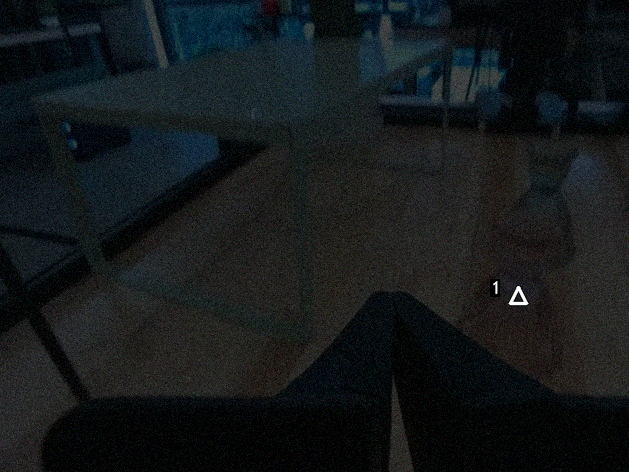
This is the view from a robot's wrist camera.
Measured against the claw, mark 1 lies right.
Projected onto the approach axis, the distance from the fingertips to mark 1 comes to 13.3 cm.
